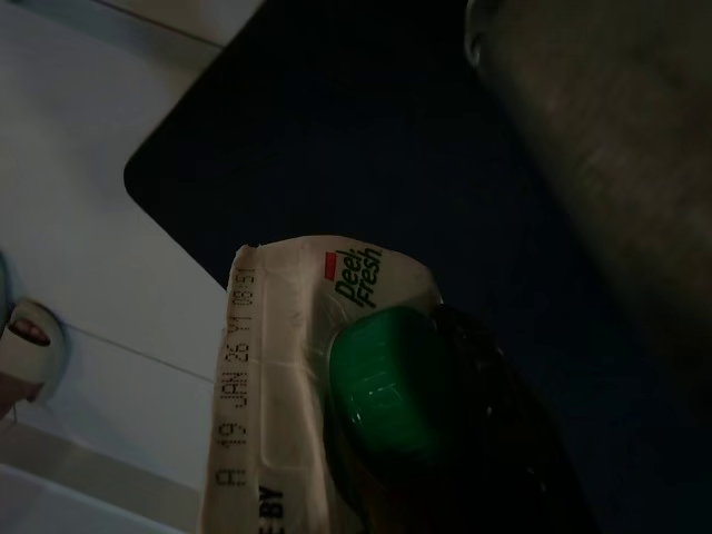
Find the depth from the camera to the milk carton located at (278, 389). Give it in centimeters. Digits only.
7.3
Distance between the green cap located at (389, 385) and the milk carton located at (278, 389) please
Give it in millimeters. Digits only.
18
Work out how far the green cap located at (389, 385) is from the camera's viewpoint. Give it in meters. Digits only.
0.069
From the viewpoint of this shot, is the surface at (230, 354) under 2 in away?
No
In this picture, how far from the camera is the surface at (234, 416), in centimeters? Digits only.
7.0
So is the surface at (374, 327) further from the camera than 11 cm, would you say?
No
